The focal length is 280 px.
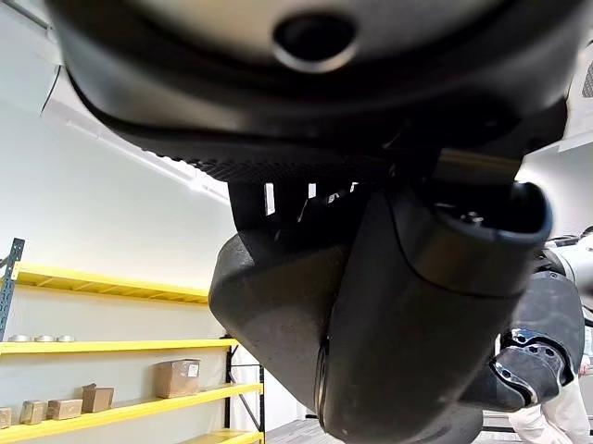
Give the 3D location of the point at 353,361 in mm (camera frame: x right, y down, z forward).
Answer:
(12, 36, 78)

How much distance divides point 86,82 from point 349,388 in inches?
3.80

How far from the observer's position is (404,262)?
62 millimetres

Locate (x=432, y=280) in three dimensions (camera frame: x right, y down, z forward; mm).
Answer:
(24, 9, 56)

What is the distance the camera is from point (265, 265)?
88 millimetres

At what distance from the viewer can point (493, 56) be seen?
47mm

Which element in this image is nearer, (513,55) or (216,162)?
(513,55)

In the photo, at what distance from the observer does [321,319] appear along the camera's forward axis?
9.5 centimetres

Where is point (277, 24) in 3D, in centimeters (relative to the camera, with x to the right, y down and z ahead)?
(-0.5, -3.4, 4.6)

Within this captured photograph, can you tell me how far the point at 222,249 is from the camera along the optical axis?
104 millimetres

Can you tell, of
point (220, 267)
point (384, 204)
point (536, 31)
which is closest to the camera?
point (536, 31)

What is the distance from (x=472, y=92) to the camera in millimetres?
50

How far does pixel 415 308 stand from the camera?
6.1 cm

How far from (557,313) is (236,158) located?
0.276 meters

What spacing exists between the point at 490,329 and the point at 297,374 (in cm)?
7.2

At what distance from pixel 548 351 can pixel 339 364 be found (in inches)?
7.65

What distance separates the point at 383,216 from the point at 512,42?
0.125 ft

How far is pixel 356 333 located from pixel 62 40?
0.088 m

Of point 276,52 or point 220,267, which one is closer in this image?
point 276,52

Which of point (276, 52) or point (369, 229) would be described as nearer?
point (276, 52)

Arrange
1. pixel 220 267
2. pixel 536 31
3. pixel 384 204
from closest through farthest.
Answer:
1. pixel 536 31
2. pixel 384 204
3. pixel 220 267

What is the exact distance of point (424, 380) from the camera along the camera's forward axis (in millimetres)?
70

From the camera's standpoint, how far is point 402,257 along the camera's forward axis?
0.062 metres
